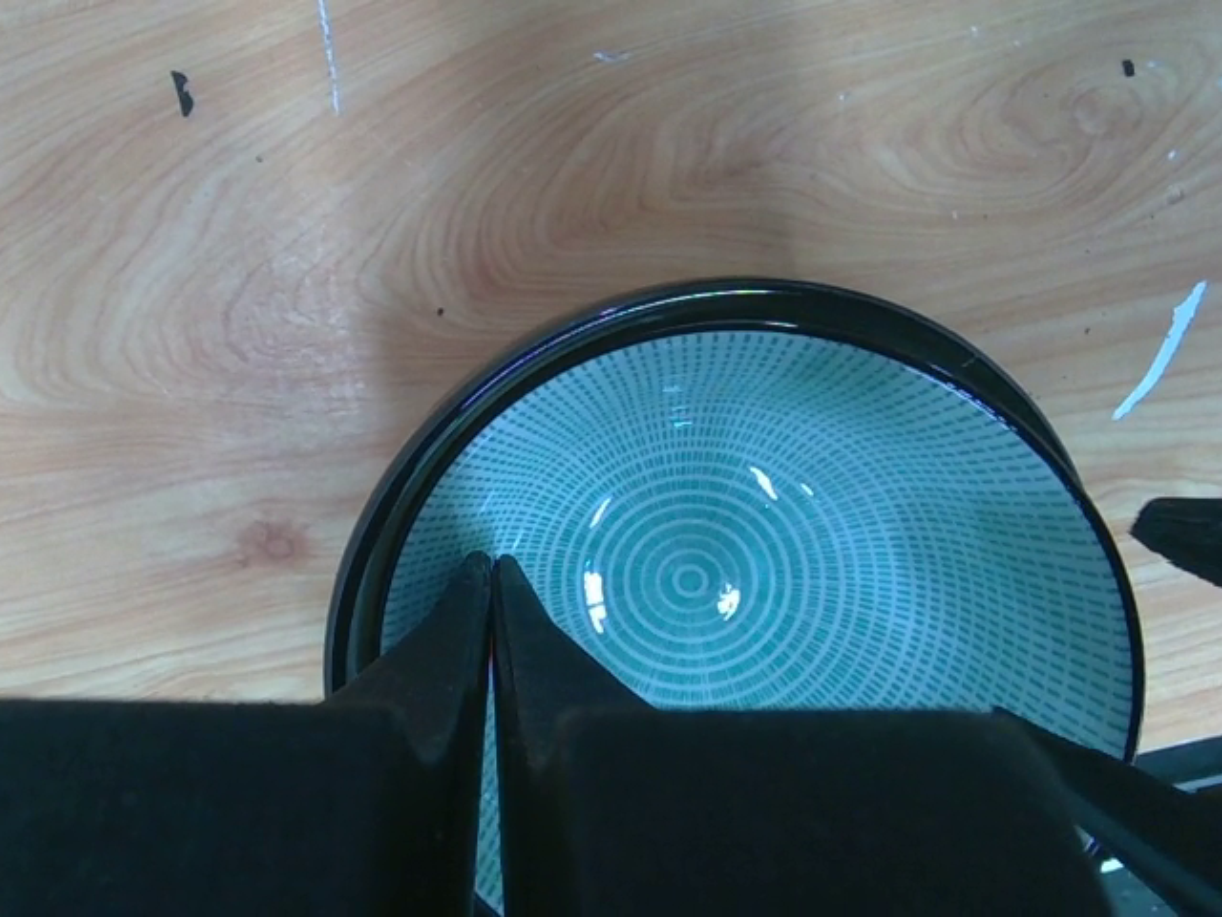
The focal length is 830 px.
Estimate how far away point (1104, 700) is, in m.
0.122
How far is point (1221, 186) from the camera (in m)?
0.177
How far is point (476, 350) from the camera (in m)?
0.179
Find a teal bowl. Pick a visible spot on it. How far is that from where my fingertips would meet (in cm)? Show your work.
Where the fingertips would meet: at (488, 570), depth ~ 14.9 cm
Teal bowl: at (766, 478), depth ~ 15.3 cm
Forward = object depth - fingertip depth = 15.3 - 14.9 = 0.4 cm
Right of the fingertips ~ 5.2 cm
Down from the fingertips ~ -1.6 cm
Distance = sqrt(forward**2 + right**2 + down**2) = sqrt(0.4**2 + 5.2**2 + (-1.6)**2) = 5.5 cm
